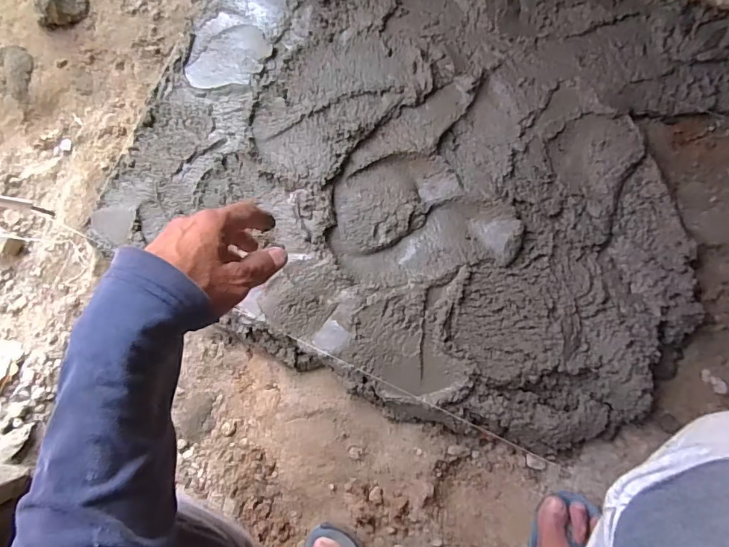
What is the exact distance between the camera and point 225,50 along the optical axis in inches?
27.74

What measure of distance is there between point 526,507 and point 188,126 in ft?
2.335

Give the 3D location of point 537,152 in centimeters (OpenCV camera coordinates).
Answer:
(22.9, -16.3, 64.7)

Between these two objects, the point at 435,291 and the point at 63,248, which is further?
the point at 63,248

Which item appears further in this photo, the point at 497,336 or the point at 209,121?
the point at 209,121

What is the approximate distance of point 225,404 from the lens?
0.704m

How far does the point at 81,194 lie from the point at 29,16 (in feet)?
1.158

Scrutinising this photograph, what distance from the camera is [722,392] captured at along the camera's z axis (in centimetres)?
64.4

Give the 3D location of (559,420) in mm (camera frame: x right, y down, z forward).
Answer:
(239, 180, 607)

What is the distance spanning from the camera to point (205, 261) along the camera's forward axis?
30.4 centimetres

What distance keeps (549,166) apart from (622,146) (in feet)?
0.298

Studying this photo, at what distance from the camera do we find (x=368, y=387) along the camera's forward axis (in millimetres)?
649

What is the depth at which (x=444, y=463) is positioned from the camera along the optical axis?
656 mm

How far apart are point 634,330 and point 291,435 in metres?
0.466

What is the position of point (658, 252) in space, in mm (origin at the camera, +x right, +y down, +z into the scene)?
(371, -28, 627)

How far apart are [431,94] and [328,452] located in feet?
1.712

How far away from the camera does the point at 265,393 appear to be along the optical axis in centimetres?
68.9

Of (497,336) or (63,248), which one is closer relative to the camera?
(497,336)

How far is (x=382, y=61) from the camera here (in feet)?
2.230

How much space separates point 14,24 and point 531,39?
87.1 cm

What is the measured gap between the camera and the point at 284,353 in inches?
26.34
